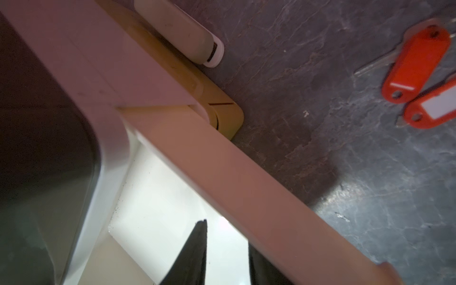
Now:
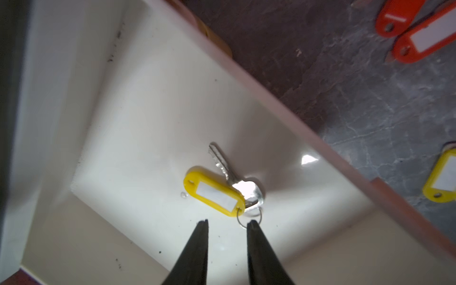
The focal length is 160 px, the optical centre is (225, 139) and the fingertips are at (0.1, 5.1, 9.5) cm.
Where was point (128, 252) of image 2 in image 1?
out of view
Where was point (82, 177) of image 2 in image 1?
[117, 221]
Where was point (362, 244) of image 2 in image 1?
out of view
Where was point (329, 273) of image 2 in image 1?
out of view
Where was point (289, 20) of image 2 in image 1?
[295, 85]
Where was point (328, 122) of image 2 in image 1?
[341, 179]
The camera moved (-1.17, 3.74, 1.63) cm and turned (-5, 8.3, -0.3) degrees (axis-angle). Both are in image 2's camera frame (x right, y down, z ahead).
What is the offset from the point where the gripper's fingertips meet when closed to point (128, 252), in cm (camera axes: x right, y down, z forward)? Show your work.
In image 1: out of view, so can't triangulate
Depth by eye ~ 15.9 cm
Right of the camera ~ -9.7 cm
Down from the camera ~ 10.5 cm
From the fingertips = (right, down, depth) - fingertips = (-9.7, 10.5, 15.9) - (0.1, 5.1, 9.5) = (-9.8, 5.4, 6.4) cm
If I closed now, would that point be between the fingertips? no
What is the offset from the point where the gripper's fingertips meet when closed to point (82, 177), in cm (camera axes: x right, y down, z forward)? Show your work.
In image 1: (117, 221)
Lens distortion: small, but non-square pixels can throw off triangulation
Depth by eye ~ 15.0 cm
Right of the camera ~ -13.5 cm
Down from the camera ~ 3.3 cm
From the fingertips = (right, down, depth) - fingertips = (-13.5, 3.3, 15.0) - (0.1, 5.1, 9.5) = (-13.6, -1.8, 5.5) cm
If I closed now, would that point be between the fingertips? no
